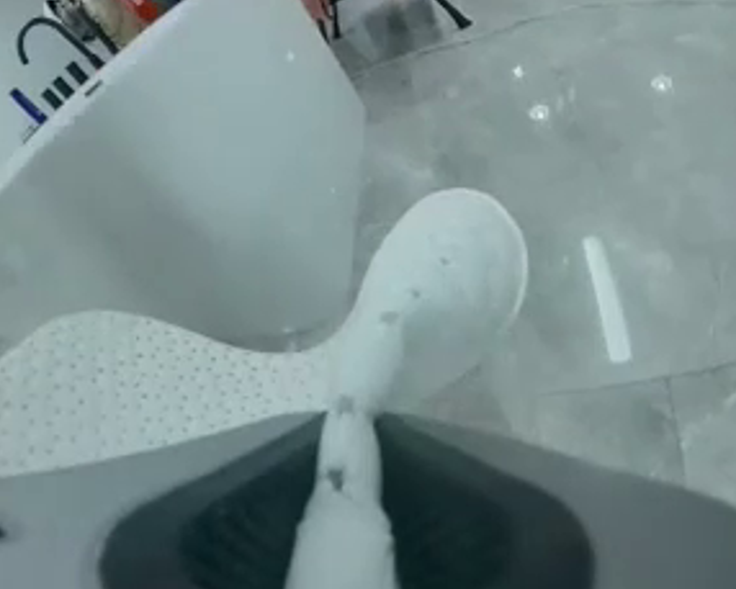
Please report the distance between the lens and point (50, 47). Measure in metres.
2.681
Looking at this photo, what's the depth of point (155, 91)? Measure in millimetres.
406
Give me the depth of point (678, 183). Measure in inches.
21.7
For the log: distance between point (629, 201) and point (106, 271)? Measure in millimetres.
949
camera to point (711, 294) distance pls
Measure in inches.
18.1
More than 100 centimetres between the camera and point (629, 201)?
no
